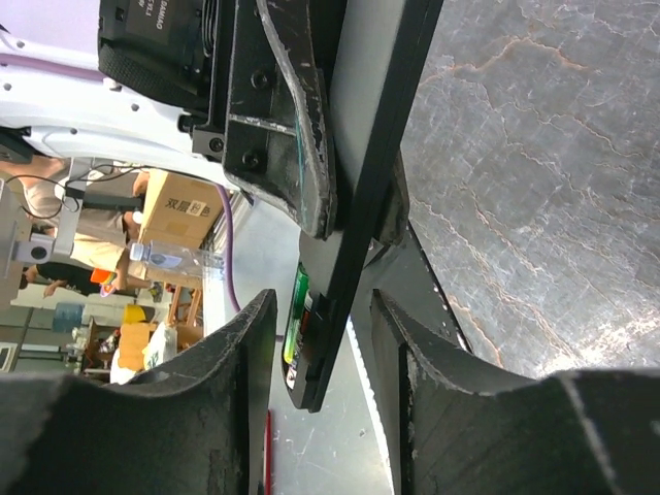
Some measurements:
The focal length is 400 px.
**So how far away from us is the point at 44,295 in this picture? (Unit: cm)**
approximately 426.6 cm

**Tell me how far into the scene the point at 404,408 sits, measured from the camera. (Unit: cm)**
approximately 8.5 cm

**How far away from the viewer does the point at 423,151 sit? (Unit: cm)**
approximately 40.2 cm

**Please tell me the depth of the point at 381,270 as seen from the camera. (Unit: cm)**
approximately 41.5 cm

